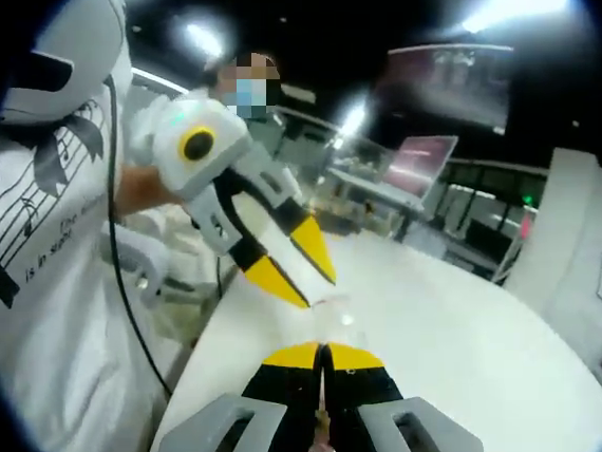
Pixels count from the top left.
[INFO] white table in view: Yes.
